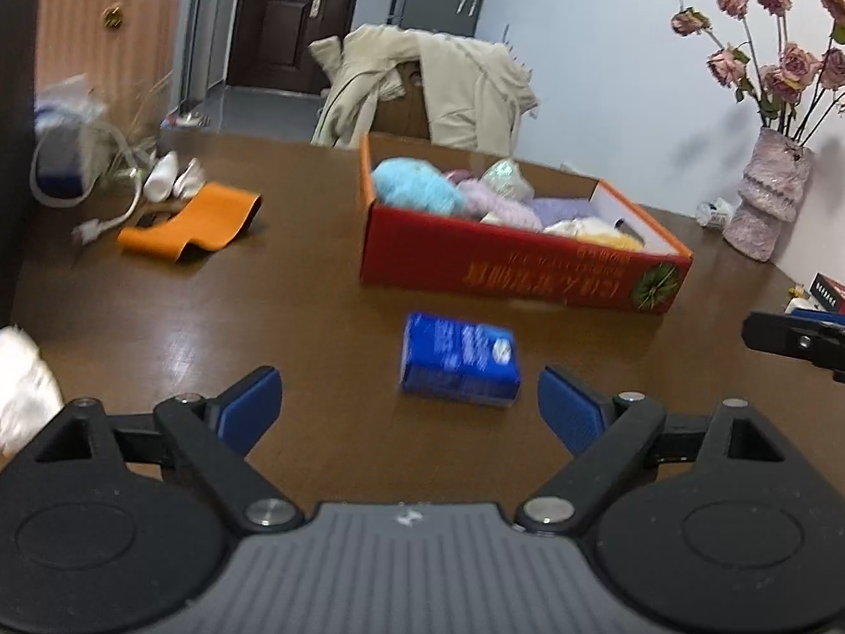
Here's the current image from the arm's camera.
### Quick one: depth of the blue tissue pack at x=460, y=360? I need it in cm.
28.2 cm.

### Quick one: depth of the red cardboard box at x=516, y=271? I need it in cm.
38.8 cm.

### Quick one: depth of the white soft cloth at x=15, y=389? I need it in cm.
16.7 cm.

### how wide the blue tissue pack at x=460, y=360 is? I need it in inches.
2.9 in.

